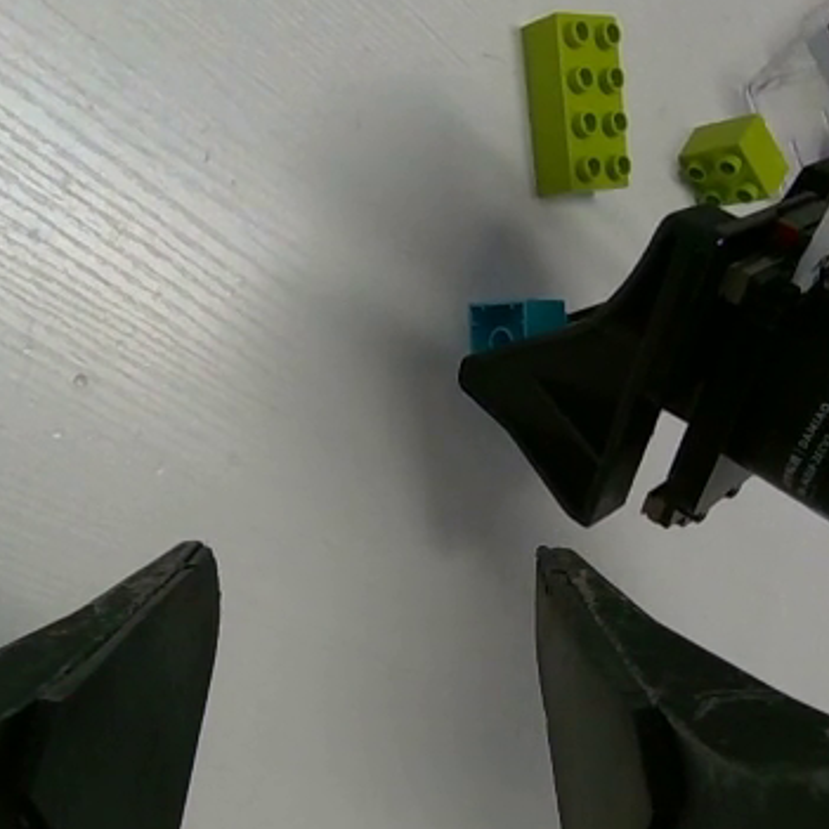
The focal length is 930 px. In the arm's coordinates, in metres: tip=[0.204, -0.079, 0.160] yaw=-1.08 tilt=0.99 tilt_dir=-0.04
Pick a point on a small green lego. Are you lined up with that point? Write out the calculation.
Small green lego: at (575, 76)
Where the gripper would land if lowered vertically: (78, 489)
Error right in the image ≈ 0.172 m
Error up in the image ≈ 0.142 m
Image right, in the arm's axes = (cos(yaw), sin(yaw)) = (cos(-1.08), sin(-1.08)) = (0.471, -0.882)
Image up, in the arm's axes = (-sin(yaw), cos(yaw)) = (0.882, 0.471)
Move = error right × image right + error up × image up = 0.172 × (0.471, -0.882) + 0.142 × (0.882, 0.471) = (0.206, -0.085) m
New position = tip + move = (0.204, -0.079) + (0.206, -0.085) = (0.410, -0.164) m
Length of the move = √(0.206² + (-0.085)²) = 0.223 m
Lined up (within 0.02 m)? 0.223 ≥ 0.02, so no
